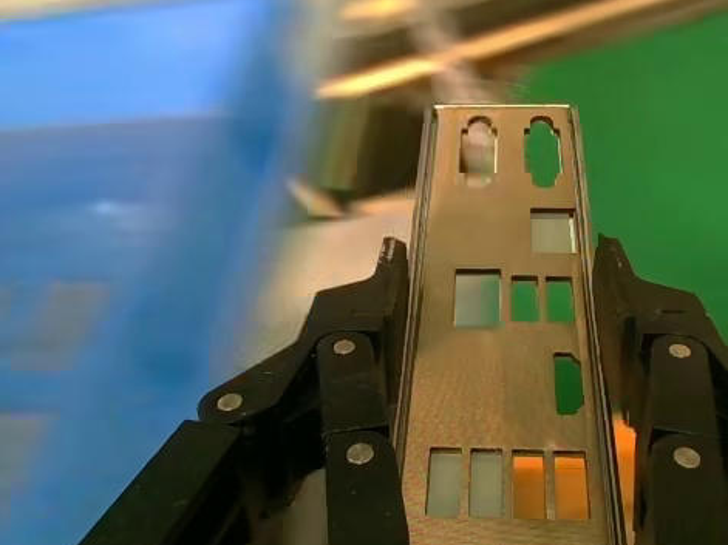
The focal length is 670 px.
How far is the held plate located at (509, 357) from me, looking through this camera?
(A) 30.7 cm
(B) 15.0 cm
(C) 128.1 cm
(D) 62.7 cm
(B)
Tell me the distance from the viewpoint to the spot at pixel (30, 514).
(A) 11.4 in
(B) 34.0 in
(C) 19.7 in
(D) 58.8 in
(A)
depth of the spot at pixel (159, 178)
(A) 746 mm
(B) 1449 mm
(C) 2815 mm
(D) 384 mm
(D)
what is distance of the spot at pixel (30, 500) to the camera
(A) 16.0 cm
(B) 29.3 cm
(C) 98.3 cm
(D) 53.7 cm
(B)
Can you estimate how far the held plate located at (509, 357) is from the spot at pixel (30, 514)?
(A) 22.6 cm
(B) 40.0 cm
(A)
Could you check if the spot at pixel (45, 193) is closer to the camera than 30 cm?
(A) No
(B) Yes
(A)
